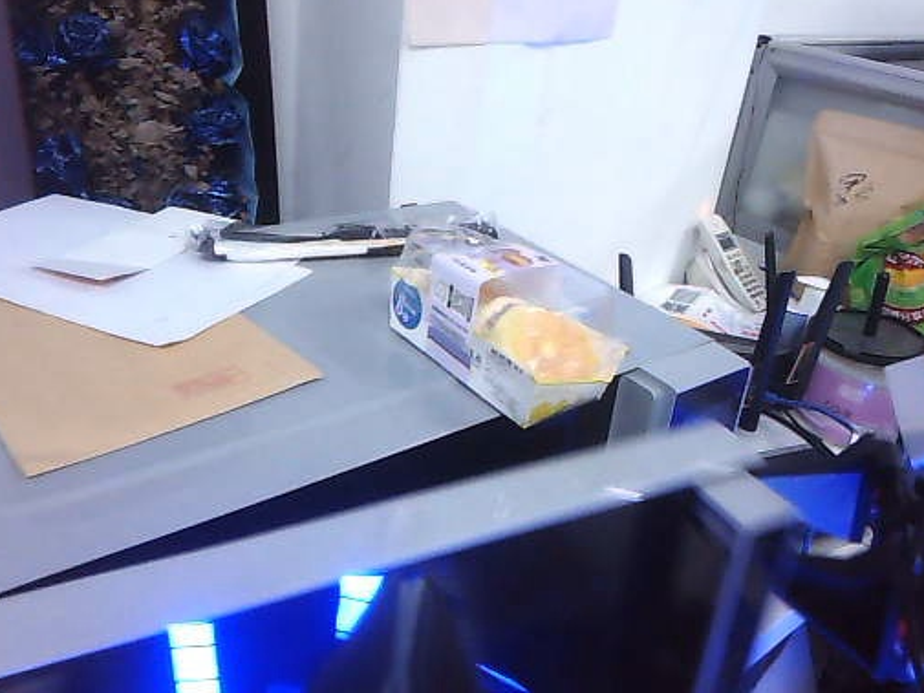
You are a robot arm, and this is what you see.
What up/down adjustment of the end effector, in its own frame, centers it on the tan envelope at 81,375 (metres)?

down 0.170 metres

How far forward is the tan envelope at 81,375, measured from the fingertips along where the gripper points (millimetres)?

262 millimetres

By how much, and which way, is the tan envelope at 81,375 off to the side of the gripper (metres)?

left 0.194 metres

